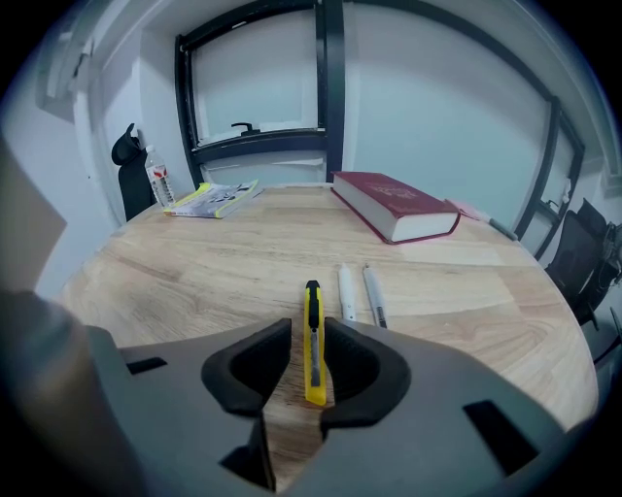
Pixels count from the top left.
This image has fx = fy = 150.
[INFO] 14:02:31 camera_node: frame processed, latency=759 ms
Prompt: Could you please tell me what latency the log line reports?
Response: The log line reports a latency of 759 ms.

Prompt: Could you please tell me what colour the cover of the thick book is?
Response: The cover of the thick book is dark red.

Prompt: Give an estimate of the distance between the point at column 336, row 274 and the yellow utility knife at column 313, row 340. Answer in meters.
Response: About 0.078 metres.

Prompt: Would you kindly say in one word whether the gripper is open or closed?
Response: Open

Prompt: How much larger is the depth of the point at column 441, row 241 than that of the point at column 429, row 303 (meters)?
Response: Approximately 0.086 metres.

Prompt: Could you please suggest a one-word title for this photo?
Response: Tabletop

